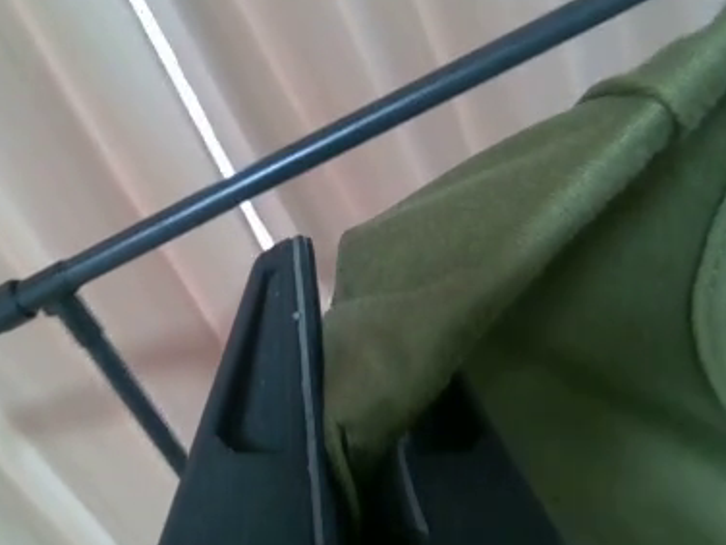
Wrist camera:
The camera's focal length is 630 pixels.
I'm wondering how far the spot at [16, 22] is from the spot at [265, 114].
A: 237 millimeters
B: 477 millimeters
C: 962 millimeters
A: 237 millimeters
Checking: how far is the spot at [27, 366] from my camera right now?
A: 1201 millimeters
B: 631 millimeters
B: 631 millimeters
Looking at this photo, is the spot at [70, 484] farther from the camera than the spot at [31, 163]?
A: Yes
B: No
A: Yes
